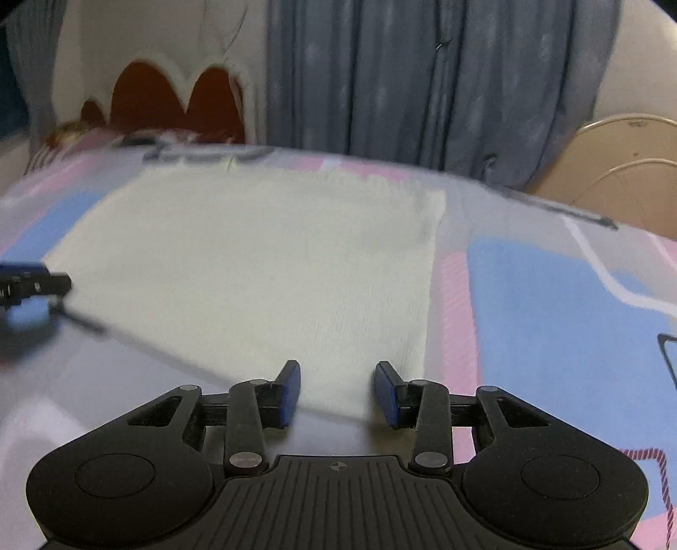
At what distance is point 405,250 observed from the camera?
0.812 feet

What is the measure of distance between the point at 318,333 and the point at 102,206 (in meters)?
0.34

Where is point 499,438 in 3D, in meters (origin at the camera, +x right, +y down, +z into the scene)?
(0.037, 0.033, 0.060)

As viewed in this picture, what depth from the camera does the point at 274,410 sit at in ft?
0.30

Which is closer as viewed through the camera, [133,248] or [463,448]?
[463,448]

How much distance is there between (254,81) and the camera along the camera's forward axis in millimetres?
1103

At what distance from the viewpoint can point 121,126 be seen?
1.29 metres

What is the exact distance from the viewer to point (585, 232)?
31.2 cm

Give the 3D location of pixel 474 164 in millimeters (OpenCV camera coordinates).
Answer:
(507, -486, 1031)

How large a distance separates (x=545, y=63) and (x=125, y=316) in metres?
1.34

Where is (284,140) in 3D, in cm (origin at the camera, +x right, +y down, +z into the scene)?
(-23.5, -65.2, 120.9)

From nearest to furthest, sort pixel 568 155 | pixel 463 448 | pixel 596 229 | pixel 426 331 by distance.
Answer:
pixel 463 448 < pixel 426 331 < pixel 596 229 < pixel 568 155

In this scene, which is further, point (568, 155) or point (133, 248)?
point (568, 155)

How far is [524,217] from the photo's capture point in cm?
32.0

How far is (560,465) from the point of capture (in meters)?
0.05

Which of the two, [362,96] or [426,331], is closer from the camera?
[426,331]

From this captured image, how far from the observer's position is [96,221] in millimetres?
277

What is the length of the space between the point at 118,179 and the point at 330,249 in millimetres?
387

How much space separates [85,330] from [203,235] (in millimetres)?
132

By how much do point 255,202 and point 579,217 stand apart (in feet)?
1.41

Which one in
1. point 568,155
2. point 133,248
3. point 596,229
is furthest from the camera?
point 568,155

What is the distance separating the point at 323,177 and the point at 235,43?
4.137 ft

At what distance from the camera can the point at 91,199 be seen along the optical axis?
0.33m
